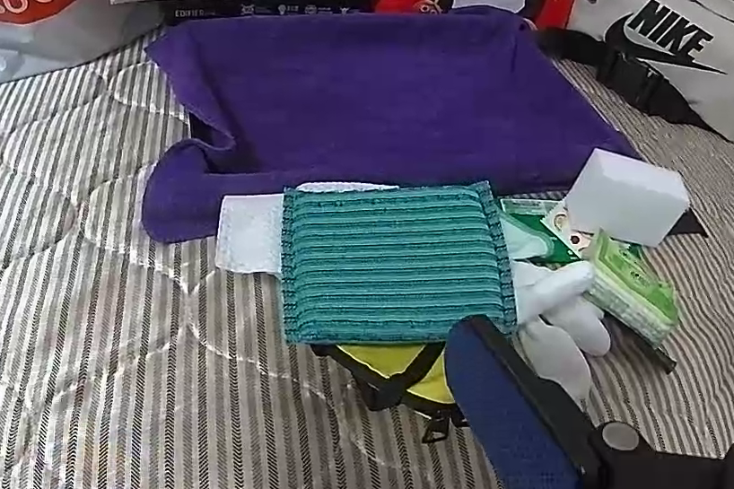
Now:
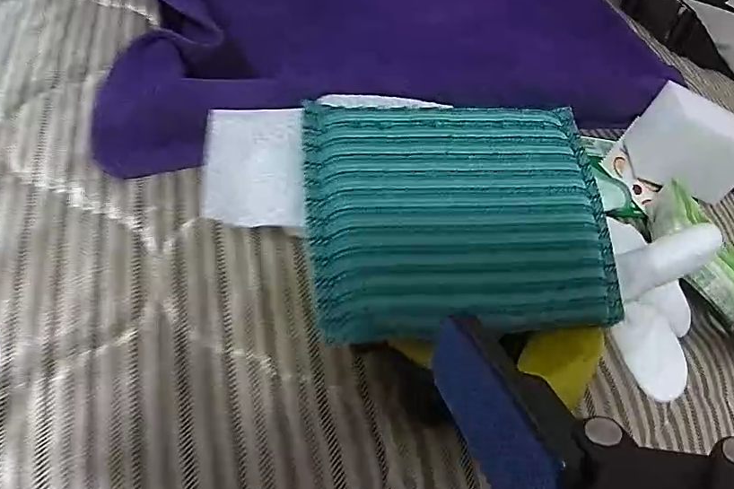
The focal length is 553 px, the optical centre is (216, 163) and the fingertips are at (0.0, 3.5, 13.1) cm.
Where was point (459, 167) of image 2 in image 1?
[392, 229]
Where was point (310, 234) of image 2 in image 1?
[282, 276]
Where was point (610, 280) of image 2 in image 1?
[507, 306]
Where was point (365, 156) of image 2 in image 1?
[324, 224]
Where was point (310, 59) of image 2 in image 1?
[308, 152]
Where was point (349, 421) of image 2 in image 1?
[313, 403]
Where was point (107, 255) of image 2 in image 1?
[154, 295]
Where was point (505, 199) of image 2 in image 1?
[423, 250]
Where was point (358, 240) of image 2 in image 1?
[315, 279]
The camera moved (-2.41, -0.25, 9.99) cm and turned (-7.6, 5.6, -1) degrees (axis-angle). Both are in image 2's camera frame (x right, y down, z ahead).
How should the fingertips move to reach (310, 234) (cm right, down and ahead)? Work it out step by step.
In image 1: (282, 276)
Lens distortion: small
Without the rotation = (282, 276) rotated by (7.6, -5.6, 1) degrees = (226, 201)
Shift in x = 226 - 310 = -84 px
Pixels from centre = 226 - 216 = 10 px
Depth = (focal length × move right - pixels from centre × move ahead) / shift = (553 × (-2.41) - 10 × 9.99) / (-84) = (-1332.73 - 99.9) / (-84) = -1432.63 / (-84) = 17.1 cm
Right of the camera = (x - centre x) × depth / focal length = (310 - 216) × 17.1 / 553 = 2.9 cm
Down from the camera = (y - centre y) × depth / focal length = (234 - 163) × 17.1 / 553 = 2.2 cm
Offset = (right, down, depth) - fingertips = (2.9, 2.2, 17.1) - (0.0, 3.5, 13.1) = (2.9, -1.3, 4.0) cm
Between the fingers? no
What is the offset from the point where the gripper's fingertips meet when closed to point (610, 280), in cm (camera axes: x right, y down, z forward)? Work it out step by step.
In image 1: (507, 306)
Lens distortion: too large to triangulate
Estimated depth ≈ 15.8 cm
Right of the camera ≈ 14.2 cm
Down from the camera ≈ 4.2 cm
Offset = (right, down, depth) - fingertips = (14.2, 4.2, 15.8) - (0.0, 3.5, 13.1) = (14.2, 0.7, 2.7) cm
Between the fingers? no
